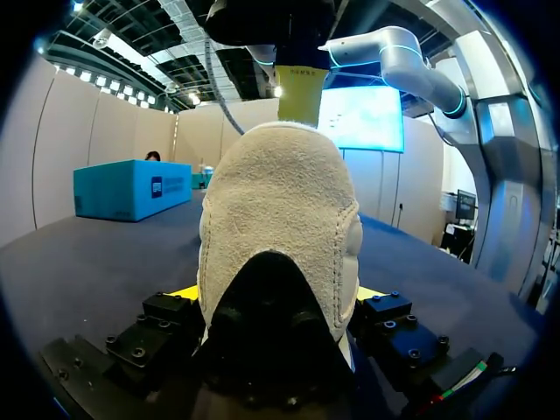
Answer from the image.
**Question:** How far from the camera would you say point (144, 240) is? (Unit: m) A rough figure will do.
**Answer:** 0.24 metres

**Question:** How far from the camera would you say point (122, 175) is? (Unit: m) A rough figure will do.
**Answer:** 0.30 metres

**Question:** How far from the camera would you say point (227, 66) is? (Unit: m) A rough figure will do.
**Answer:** 3.66 metres

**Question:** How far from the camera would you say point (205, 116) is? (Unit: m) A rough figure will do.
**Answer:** 2.22 metres

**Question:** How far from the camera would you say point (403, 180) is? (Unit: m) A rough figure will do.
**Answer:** 2.00 metres

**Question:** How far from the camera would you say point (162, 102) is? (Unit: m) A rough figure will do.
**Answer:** 4.38 metres

